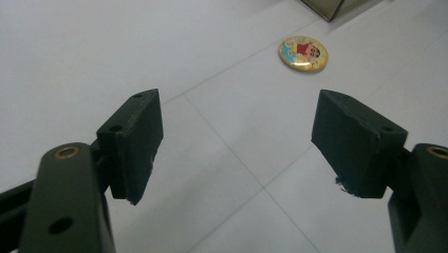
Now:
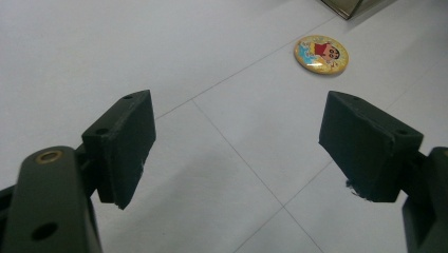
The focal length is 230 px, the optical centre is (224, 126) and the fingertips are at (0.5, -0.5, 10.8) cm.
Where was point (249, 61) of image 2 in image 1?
[237, 60]
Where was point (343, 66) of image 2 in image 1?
[323, 64]
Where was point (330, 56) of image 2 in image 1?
[311, 55]
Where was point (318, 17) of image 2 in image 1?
[302, 19]
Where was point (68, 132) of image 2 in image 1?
[71, 123]
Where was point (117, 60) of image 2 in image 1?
[116, 58]
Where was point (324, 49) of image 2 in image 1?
[306, 48]
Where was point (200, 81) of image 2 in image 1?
[191, 78]
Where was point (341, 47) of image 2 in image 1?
[322, 47]
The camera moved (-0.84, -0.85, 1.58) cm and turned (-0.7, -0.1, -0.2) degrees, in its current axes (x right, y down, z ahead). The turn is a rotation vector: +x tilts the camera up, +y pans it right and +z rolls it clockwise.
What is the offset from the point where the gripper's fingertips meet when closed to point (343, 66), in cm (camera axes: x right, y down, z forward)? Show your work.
Same point in image 1: (323, 64)
Lens distortion: small
Corrected for the turn = (323, 64) rotated by (0.7, 0.1, 0.2) degrees = (324, 61)
Shift in x = 324 - 343 = -19 px
Pixels from centre = 324 - 224 = 100 px
Depth = (focal length * move right - pixels from centre * move ahead) / shift = (230 * (-0.84) - 100 * 1.58) / (-19) = (-193.2 - 158) / (-19) = -351.2 / (-19) = 18.5 cm
Right of the camera = (x - centre x) * depth / focal length = (343 - 224) * 18.5 / 230 = 9.6 cm
Down from the camera = (y - centre y) * depth / focal length = (66 - 126) * 18.5 / 230 = -4.8 cm
Offset = (right, down, depth) - fingertips = (9.6, -4.8, 18.5) - (0.5, -0.5, 10.8) = (9.1, -4.3, 7.7) cm
If I closed now, would that point be between the fingertips? no
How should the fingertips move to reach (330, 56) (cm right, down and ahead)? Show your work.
Same point in image 1: (311, 55)
Lens distortion: small
Corrected for the turn = (311, 55) rotated by (0.7, 0.1, 0.2) degrees = (312, 52)
Shift in x = 312 - 330 = -18 px
Pixels from centre = 312 - 224 = 88 px
Depth = (focal length * move right - pixels from centre * move ahead) / shift = (230 * (-0.84) - 88 * 1.58) / (-18) = (-193.2 - 139.04) / (-18) = -332.24 / (-18) = 18.5 cm
Right of the camera = (x - centre x) * depth / focal length = (330 - 224) * 18.5 / 230 = 8.5 cm
Down from the camera = (y - centre y) * depth / focal length = (56 - 126) * 18.5 / 230 = -5.6 cm
Offset = (right, down, depth) - fingertips = (8.5, -5.6, 18.5) - (0.5, -0.5, 10.8) = (8.0, -5.1, 7.7) cm
If I closed now, would that point be between the fingertips? no
